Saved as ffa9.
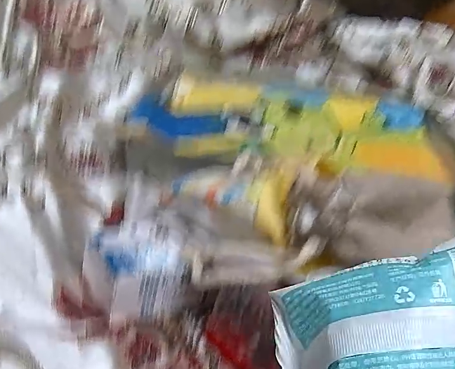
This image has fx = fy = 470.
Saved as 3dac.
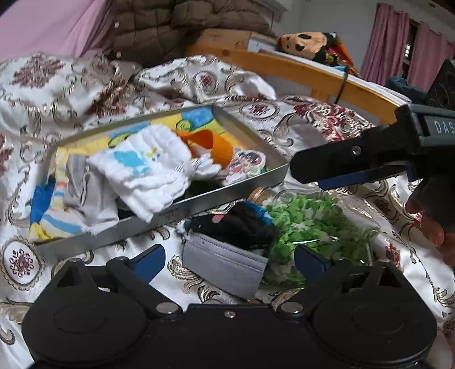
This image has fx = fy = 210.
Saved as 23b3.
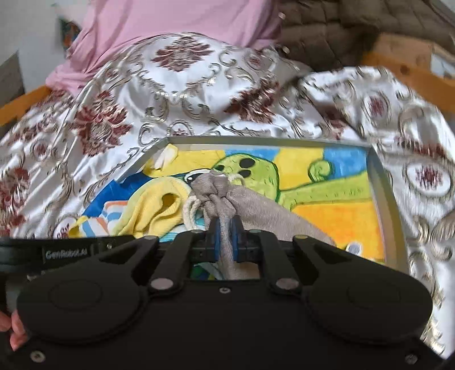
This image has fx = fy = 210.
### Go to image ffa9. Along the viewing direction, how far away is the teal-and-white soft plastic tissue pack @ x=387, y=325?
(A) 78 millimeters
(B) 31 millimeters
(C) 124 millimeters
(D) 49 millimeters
C

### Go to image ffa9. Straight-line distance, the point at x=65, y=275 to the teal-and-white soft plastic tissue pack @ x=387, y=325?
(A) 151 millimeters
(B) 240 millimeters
B

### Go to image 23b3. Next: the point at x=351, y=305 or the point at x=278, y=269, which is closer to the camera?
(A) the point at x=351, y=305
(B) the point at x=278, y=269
A

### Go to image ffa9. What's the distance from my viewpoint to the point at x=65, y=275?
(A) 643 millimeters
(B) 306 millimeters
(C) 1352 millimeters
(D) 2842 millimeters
B

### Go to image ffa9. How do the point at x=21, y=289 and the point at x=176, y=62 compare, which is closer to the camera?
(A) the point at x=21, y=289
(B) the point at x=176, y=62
A

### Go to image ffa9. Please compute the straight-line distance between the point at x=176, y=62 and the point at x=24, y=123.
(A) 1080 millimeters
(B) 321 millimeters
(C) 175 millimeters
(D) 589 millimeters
B

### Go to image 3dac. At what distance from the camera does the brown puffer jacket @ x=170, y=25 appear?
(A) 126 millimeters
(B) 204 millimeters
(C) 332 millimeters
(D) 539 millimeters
D

